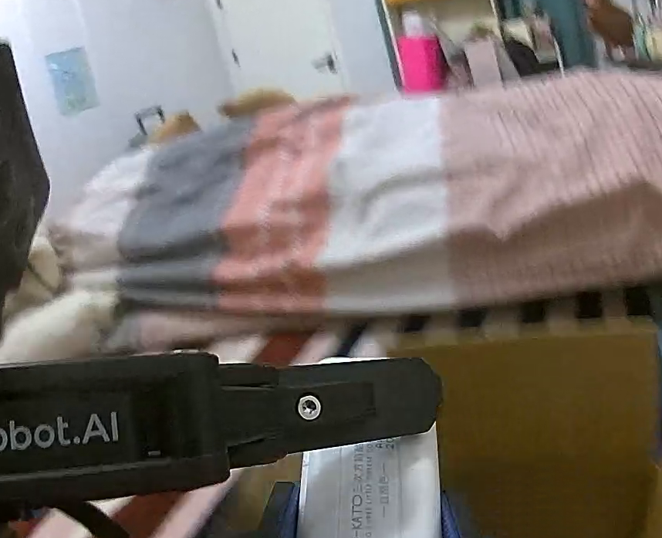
Q: Which one is closer up, the spot at [300, 110] or the spot at [351, 326]?
A: the spot at [351, 326]
Q: What's the camera depth reading for the spot at [223, 48], in m? Roughly is fine.
A: 3.33 m
Q: Is the spot at [589, 321] at less than 1 m from the camera? Write 1 for yes and 0 for no.
A: 1
Q: Let me check the distance from the spot at [260, 76] to the spot at [589, 321]. (in m) Roughly is fine.
A: 3.33 m
Q: What's the distance from my viewpoint to the spot at [260, 76], in m? Roughly is fine.
A: 3.33 m
Q: ok so the spot at [627, 461] and the spot at [93, 208], which one is further away from the camera in this shot
A: the spot at [93, 208]
